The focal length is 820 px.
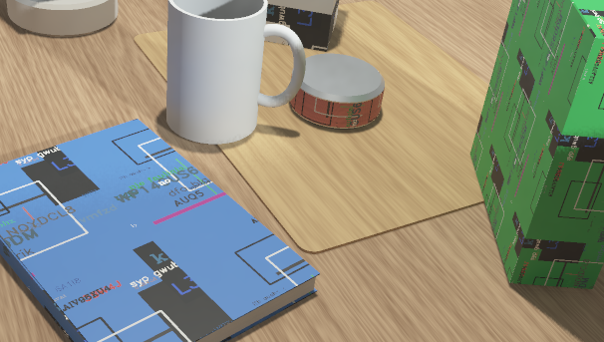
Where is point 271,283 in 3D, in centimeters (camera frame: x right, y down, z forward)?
(-2.0, 7.4, 54.4)

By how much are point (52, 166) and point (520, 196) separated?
1.135ft

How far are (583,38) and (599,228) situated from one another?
0.141 metres

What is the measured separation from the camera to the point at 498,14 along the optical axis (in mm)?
980

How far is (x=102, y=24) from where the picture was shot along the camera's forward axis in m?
0.833

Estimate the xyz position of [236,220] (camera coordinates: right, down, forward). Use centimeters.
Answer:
(-4.7, 3.6, 59.2)

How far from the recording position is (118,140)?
25.86 inches

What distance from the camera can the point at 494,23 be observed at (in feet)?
3.143

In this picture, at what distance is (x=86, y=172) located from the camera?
618 mm

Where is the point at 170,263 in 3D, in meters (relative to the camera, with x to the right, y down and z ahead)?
(-0.087, 0.062, 0.549)

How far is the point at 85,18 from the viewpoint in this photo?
0.814 metres

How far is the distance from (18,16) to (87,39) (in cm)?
7.0

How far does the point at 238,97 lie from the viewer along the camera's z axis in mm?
674

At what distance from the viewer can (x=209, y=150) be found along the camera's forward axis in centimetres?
68.9

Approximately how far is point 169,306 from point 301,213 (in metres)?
0.149

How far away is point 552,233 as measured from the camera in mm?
563
